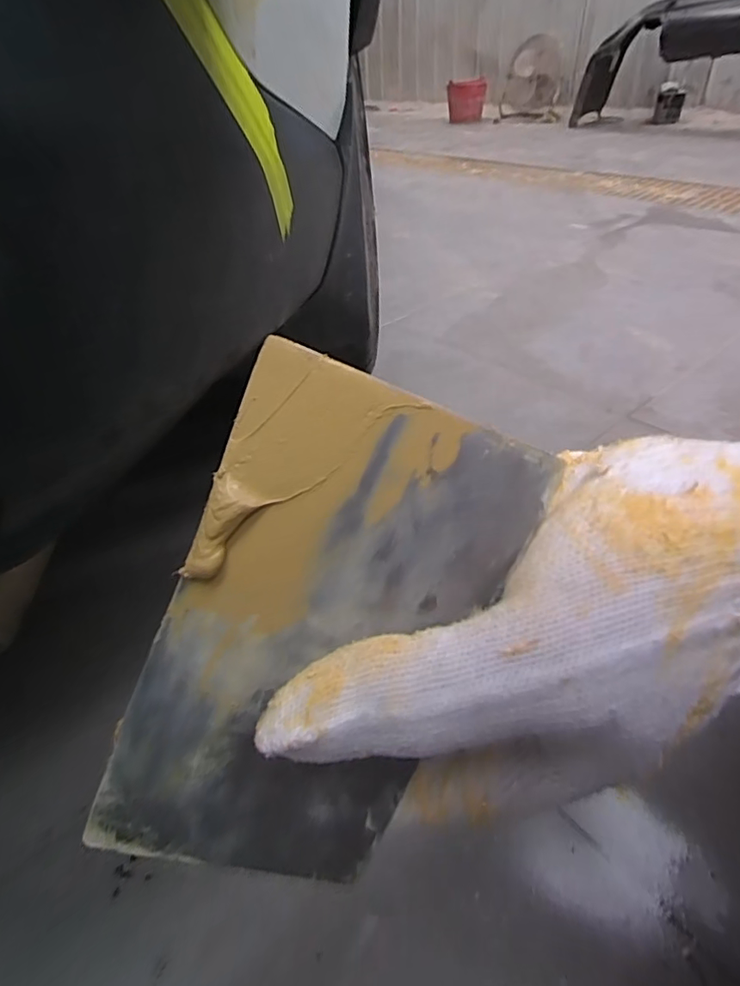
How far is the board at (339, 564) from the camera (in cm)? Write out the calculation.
Opposite edges: (405, 391), (222, 866)
Actual size ~ 12.5 cm
Apparent size = sqrt((405 - 222)**2 + (866 - 391)**2) = 509 px
Focal length ~ 520 px
Distance from the camera = focal length * actual size / apparent size = 520 * 12.5 / 509 = 12.8 cm
